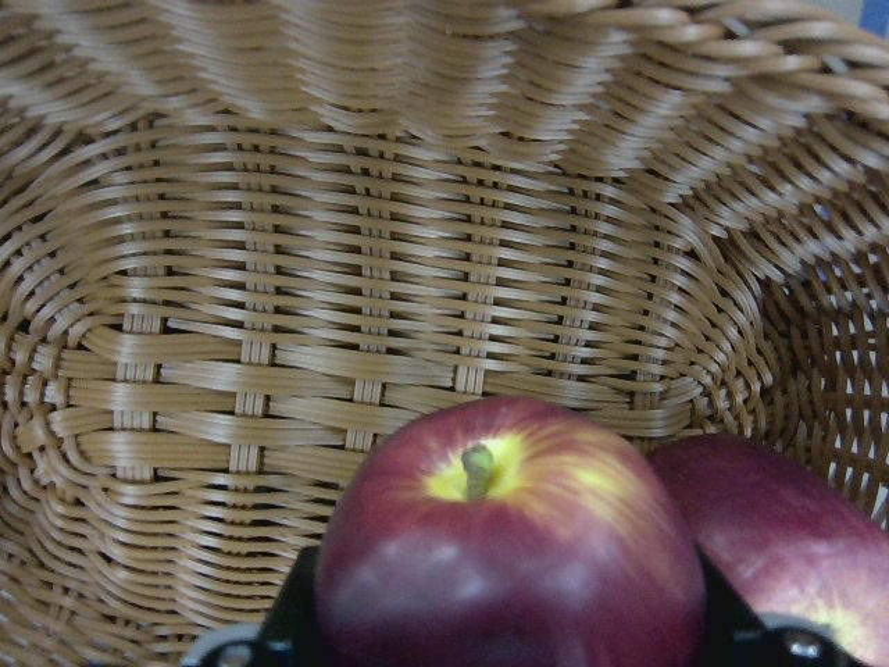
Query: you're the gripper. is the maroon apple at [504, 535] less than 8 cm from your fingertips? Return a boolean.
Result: True
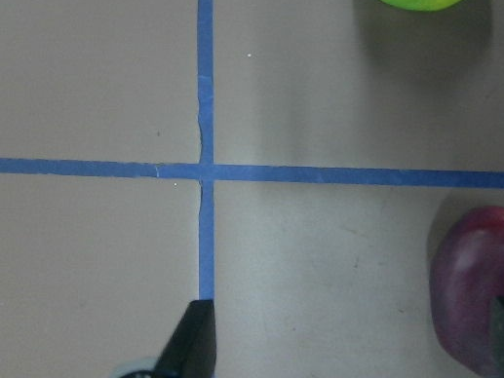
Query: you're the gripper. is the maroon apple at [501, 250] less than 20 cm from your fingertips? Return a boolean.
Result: True
